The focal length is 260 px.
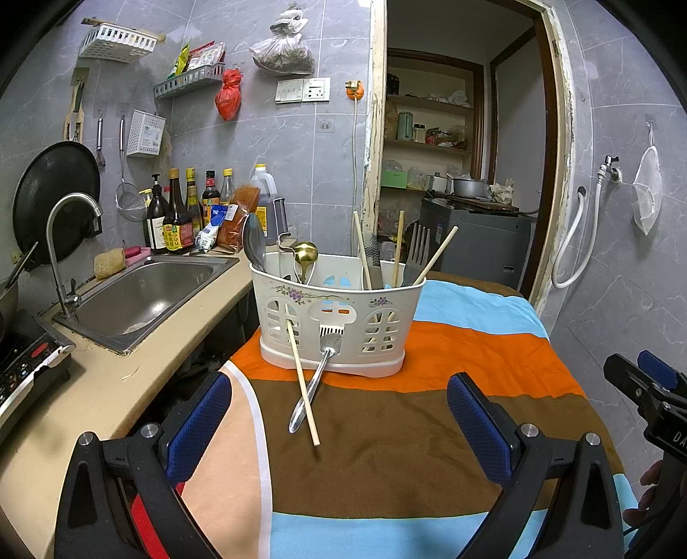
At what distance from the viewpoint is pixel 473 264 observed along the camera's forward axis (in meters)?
1.165

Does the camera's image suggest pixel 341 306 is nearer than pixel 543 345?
Yes

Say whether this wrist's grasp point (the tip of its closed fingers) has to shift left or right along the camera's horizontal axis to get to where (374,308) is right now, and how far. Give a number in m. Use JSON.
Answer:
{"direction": "right", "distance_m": 0.035}

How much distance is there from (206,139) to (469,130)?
1.898 meters

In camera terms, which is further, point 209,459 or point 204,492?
point 209,459

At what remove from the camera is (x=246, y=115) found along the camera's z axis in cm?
67.7

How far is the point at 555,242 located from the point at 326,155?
33.96 inches

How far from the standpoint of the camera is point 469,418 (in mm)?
83

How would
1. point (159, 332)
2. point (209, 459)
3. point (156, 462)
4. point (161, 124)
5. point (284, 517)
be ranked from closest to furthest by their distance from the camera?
point (156, 462)
point (284, 517)
point (209, 459)
point (159, 332)
point (161, 124)

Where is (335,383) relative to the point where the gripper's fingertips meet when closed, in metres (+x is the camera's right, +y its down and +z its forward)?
(-0.005, 0.063, 0.165)

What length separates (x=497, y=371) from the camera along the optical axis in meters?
0.315

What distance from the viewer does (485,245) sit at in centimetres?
111.7

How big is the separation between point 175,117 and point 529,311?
1281 millimetres

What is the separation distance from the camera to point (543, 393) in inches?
10.48

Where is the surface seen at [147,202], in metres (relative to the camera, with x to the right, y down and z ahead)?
(-0.634, -0.321, 0.661)

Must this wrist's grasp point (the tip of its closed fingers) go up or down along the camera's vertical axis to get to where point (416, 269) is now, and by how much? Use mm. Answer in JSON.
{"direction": "up", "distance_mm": 67}

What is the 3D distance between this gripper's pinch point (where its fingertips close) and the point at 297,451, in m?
0.139

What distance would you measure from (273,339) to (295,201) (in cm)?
61.6

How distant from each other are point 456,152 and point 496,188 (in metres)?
0.632

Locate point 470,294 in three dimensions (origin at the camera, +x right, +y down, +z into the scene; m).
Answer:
(0.272, -0.011, 0.500)

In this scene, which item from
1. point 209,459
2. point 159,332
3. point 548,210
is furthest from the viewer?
point 548,210

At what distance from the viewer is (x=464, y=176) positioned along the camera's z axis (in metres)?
1.674

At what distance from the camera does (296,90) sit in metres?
0.622

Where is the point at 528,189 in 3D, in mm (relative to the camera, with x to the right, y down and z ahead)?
(1021, -590, 1063)

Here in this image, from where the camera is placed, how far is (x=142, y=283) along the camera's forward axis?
627mm

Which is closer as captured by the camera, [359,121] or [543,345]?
[543,345]

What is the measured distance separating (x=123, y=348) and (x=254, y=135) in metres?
0.736
